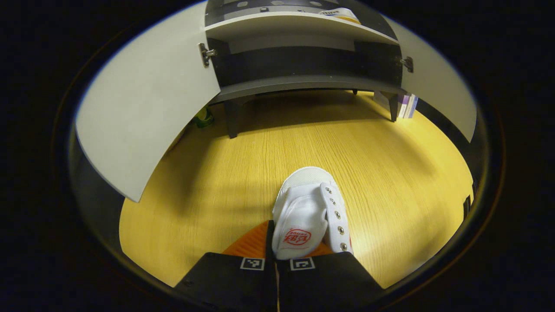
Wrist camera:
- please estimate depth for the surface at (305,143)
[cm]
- 27.5 cm
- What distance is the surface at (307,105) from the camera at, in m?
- 0.394 m
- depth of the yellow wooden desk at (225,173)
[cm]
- 24.0 cm
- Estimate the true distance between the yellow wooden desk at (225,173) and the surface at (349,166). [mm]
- 224 mm
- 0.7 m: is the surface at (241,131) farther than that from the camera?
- No
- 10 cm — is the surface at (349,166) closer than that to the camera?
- No
